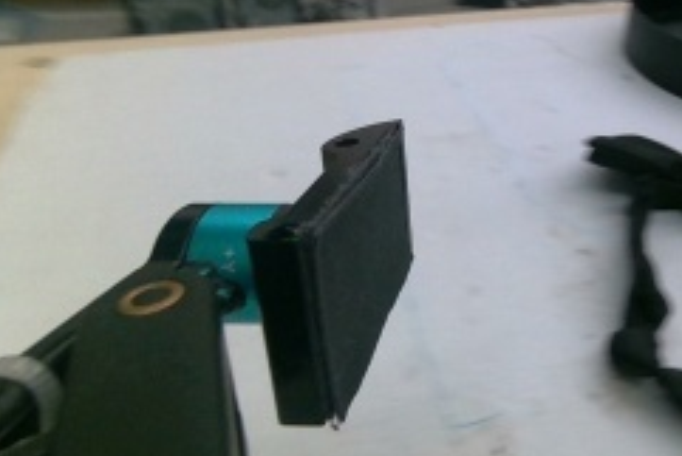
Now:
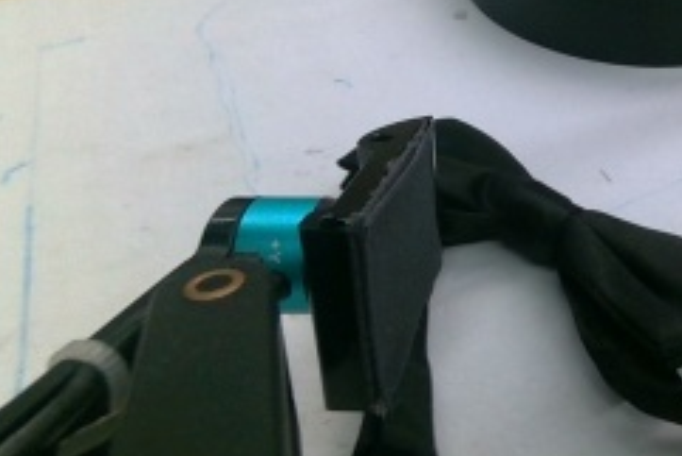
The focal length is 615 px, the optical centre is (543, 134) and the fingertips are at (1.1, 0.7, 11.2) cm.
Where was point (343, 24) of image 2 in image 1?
[543, 74]
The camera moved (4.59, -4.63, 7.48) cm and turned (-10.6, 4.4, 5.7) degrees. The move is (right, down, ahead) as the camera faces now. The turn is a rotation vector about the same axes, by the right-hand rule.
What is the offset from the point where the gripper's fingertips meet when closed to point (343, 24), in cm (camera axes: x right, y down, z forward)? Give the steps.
Same point in image 1: (543, 74)
Lens distortion: small
With the camera's turn undone = (543, 74) rotated by (10.6, -4.4, -5.7) degrees = (483, -42)
Parallax in x = 483 - 343 = 140 px
Pixels from centre = 483 - 543 = -60 px
Depth = (focal length * move right - pixels from centre * move ahead) / parallax = (615 * 4.59 - (-60) * 7.48) / 140 = (2822.85 - (-448.8)) / 140 = 3271.65 / 140 = 23.4 cm
Right of the camera = (x - centre x) * depth / focal length = (343 - 543) * 23.4 / 615 = -7.6 cm
Down from the camera = (y - centre y) * depth / focal length = (24 - 134) * 23.4 / 615 = -4.2 cm
Offset = (right, down, depth) - fingertips = (-7.6, -4.2, 23.4) - (1.1, 0.7, 11.2) = (-8.7, -4.9, 12.2) cm
Is that point where the fingertips would close? no
